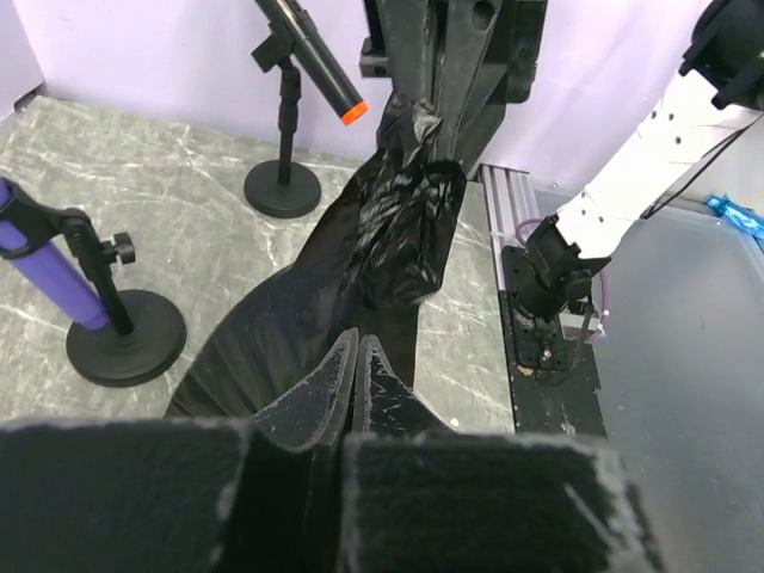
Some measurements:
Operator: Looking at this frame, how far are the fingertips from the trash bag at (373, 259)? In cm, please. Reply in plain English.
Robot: The distance separating the trash bag at (373, 259) from the fingertips is 3.7 centimeters.
